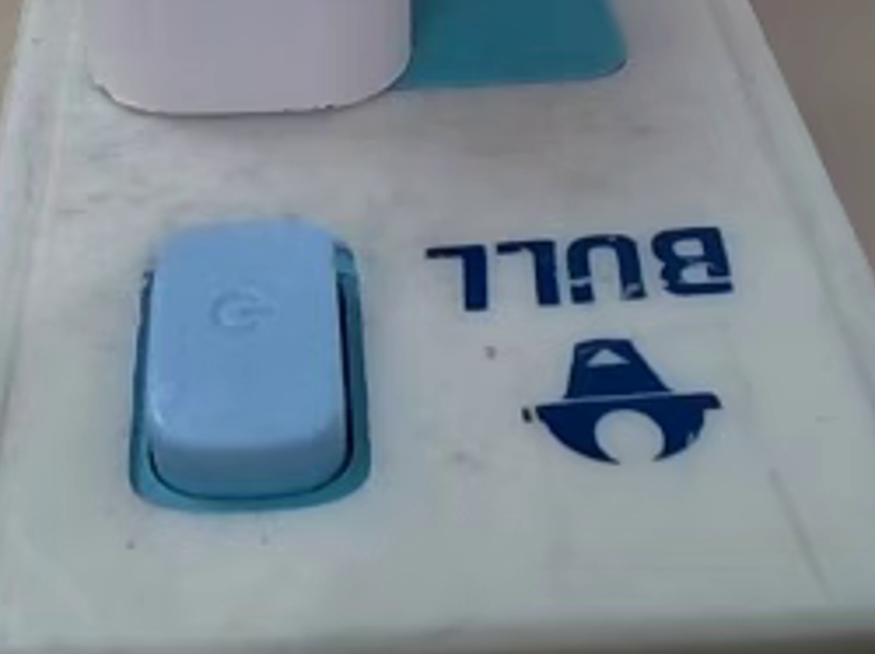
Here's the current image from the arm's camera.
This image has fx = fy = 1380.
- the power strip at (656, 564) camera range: 0.07 m
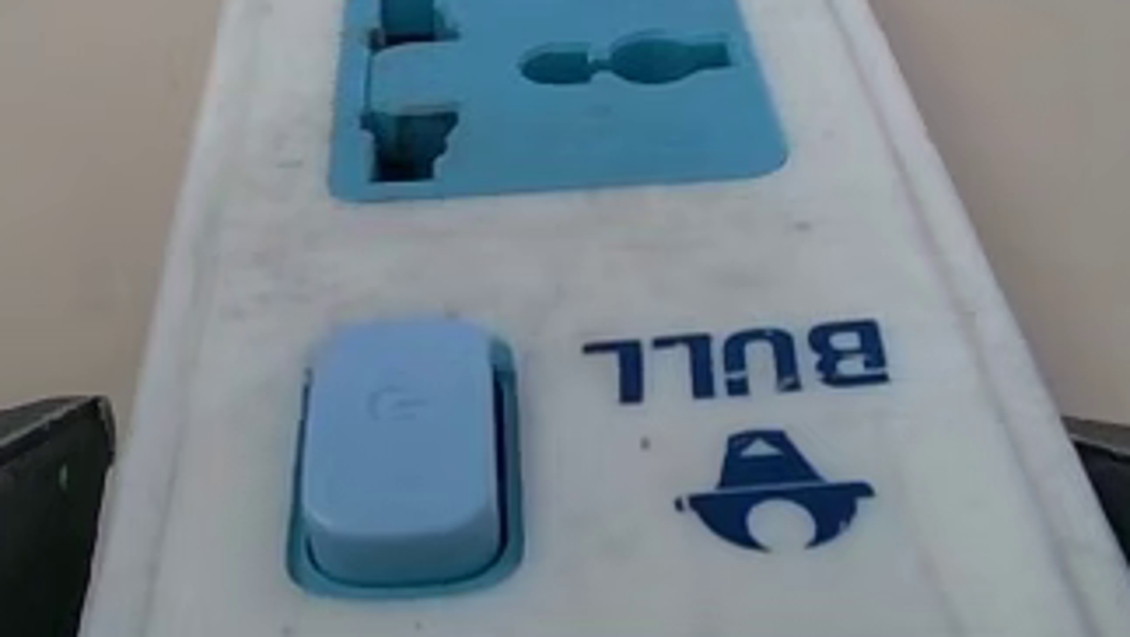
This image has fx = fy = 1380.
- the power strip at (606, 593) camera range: 0.07 m
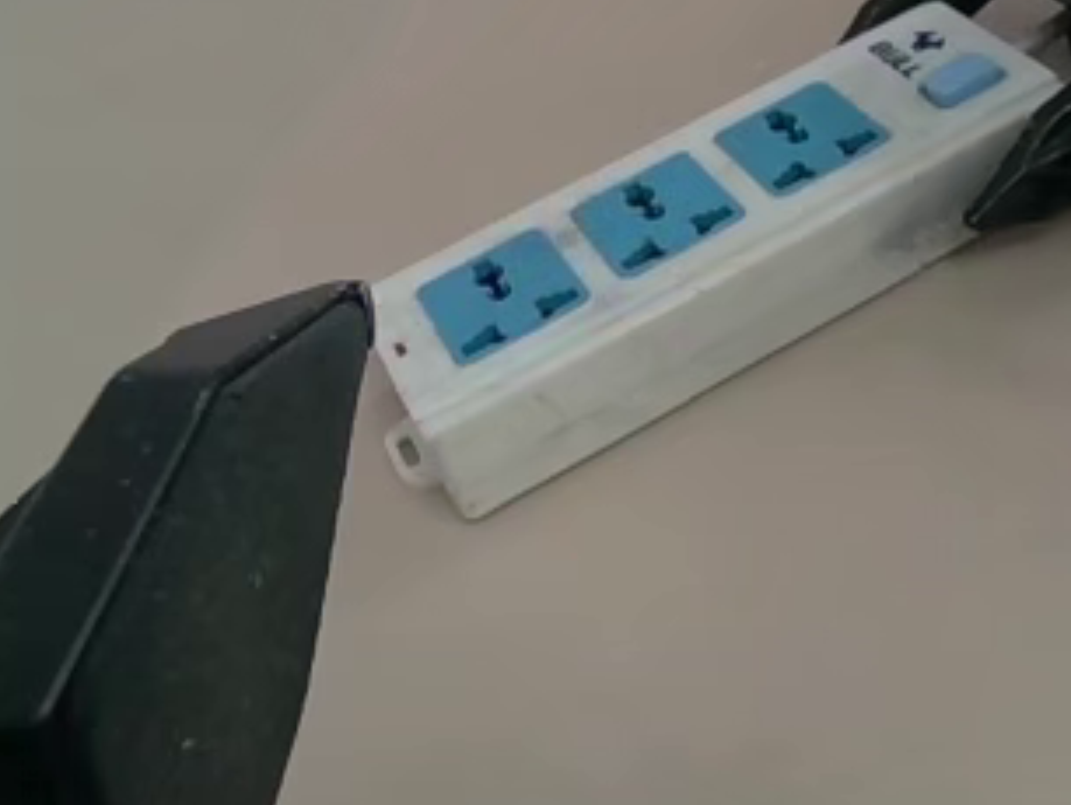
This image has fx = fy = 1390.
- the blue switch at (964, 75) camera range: 0.34 m
